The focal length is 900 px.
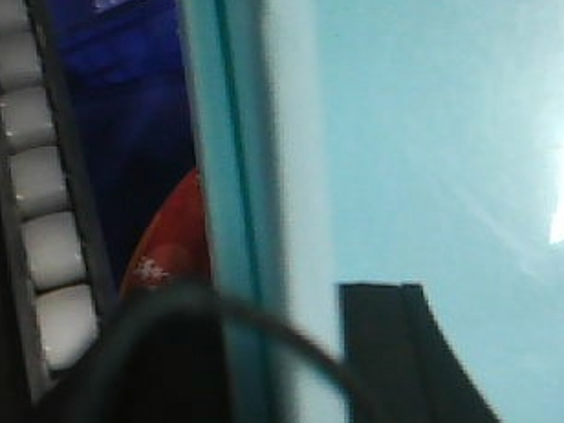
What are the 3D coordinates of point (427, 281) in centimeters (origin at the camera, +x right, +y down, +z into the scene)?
(2.9, 1.4, 18.4)

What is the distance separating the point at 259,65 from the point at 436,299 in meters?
0.110

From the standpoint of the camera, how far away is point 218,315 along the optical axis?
0.093 meters

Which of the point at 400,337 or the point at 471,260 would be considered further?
the point at 471,260

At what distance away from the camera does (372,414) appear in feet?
0.281

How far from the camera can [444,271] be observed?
18.3 centimetres

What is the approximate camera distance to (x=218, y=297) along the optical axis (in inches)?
3.73

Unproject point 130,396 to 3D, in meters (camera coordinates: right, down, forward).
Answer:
(-0.014, 0.017, 0.087)

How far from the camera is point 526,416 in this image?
0.202m

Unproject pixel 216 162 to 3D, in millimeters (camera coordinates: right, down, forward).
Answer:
(-7, -5, 99)

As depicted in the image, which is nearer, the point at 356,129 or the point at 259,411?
the point at 259,411

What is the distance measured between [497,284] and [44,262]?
253 millimetres

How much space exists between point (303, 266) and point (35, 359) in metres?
0.322

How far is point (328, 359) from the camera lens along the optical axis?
0.088 m

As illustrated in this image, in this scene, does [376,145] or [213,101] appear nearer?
[213,101]

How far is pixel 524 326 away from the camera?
19.1cm

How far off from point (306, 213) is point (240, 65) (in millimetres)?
17

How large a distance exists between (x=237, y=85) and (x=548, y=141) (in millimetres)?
101

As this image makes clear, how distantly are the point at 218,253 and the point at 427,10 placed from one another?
3.45 inches

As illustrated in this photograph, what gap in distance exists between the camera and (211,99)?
0.322 ft

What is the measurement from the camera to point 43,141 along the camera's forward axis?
0.418 m
